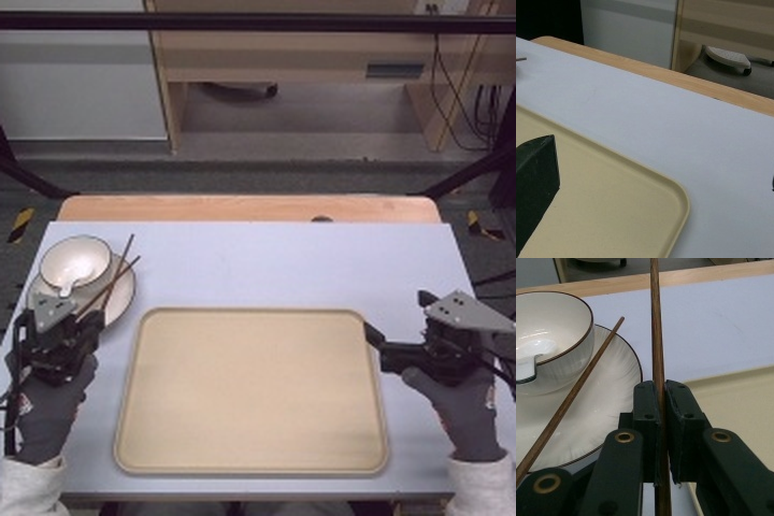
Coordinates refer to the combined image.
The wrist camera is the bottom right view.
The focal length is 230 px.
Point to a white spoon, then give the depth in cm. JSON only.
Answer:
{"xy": [528, 362], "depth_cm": 15.6}

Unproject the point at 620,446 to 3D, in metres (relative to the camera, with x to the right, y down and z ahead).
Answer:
(-0.007, 0.017, 0.066)

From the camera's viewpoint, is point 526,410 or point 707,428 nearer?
point 707,428

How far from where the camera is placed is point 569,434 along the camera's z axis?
20.9 cm

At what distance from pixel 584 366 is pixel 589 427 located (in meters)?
0.057

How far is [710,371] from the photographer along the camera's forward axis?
0.891ft

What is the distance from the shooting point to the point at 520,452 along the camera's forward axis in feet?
0.632

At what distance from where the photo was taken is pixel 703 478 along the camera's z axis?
0.246 feet

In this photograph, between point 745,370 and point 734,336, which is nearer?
point 745,370

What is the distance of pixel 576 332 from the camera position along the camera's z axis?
23.9cm

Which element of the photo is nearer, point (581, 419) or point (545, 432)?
point (545, 432)

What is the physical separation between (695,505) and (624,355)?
158 millimetres

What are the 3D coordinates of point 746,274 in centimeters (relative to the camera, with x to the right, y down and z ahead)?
(19.5, -21.6, 45.5)

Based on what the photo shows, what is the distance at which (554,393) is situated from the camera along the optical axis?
0.774 feet

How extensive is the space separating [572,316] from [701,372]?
0.503 ft

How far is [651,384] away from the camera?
0.100 meters

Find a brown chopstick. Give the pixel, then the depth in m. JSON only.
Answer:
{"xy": [656, 333], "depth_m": 0.126}

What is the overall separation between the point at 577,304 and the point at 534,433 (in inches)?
5.17

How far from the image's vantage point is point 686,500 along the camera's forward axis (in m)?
0.184
